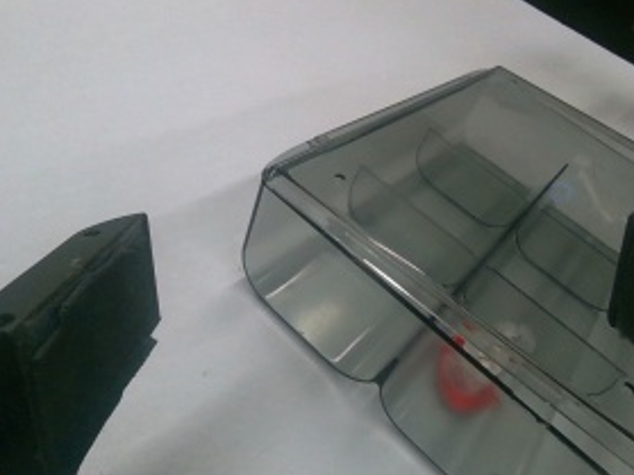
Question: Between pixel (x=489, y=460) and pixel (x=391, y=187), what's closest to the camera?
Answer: pixel (x=489, y=460)

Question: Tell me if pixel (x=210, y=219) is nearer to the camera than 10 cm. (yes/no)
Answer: No.

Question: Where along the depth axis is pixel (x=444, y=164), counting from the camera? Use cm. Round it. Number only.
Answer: 27

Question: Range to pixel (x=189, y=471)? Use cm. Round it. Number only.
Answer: 13

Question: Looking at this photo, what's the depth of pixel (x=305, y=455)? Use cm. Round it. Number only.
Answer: 14

